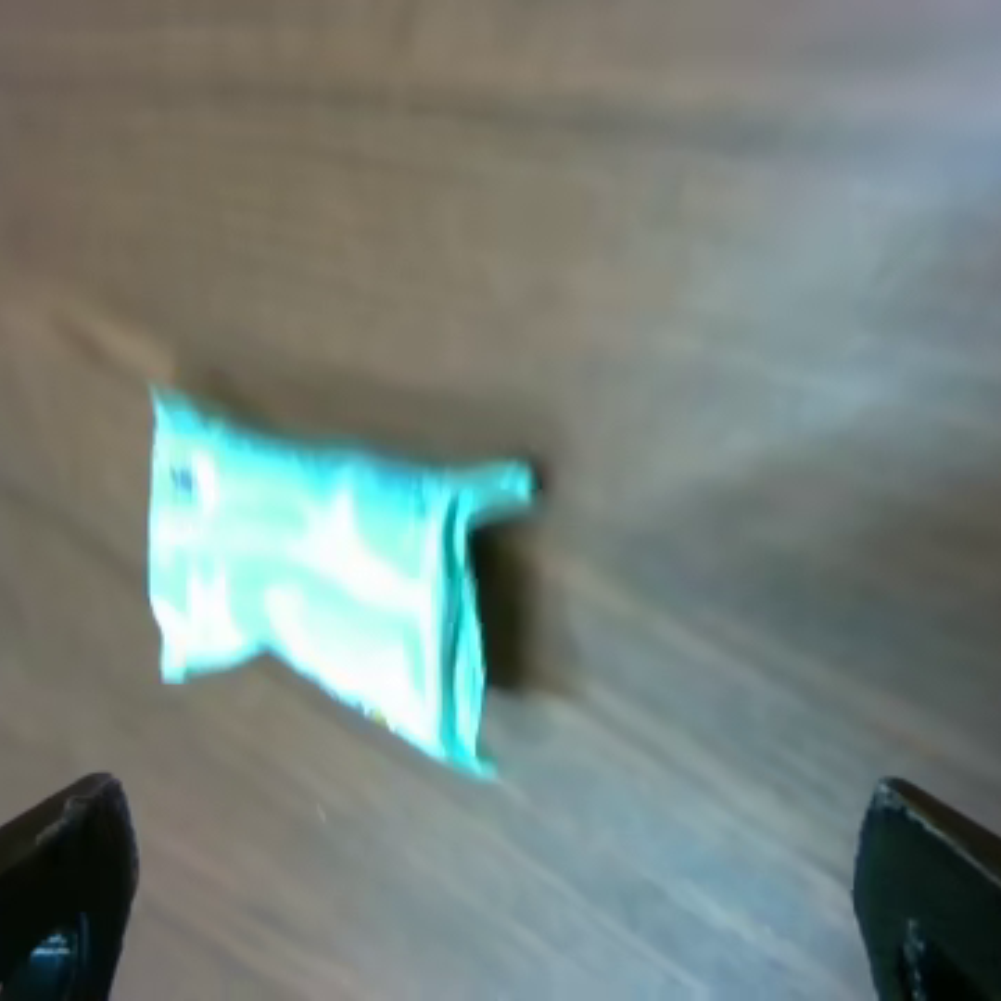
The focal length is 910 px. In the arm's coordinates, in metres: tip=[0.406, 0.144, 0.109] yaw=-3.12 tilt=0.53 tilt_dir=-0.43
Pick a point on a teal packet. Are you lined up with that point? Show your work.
Teal packet: at (310, 560)
Where the gripper would land: (742, 563)
Error right in the image ≈ -0.105 m
Error up in the image ≈ -0.010 m
Image right, in the arm's axes = (cos(yaw), sin(yaw)) = (cos(-3.12), sin(-3.12)) = (-1.000, -0.022)
Image up, in the arm's axes = (-sin(yaw), cos(yaw)) = (0.022, -1.000)
Move = error right * image right + error up * image up = -0.105 * (-1.000, -0.022) + (-0.010) * (0.022, -1.000) = (0.105, 0.012) m
New position = tip + move = (0.406, 0.144) + (0.105, 0.012) = (0.511, 0.156) m
Distance to move = sqrt(0.105^2 + 0.012^2) = 0.106 m
Lined up (within 0.02 m)? 0.106 >= 0.02, so no
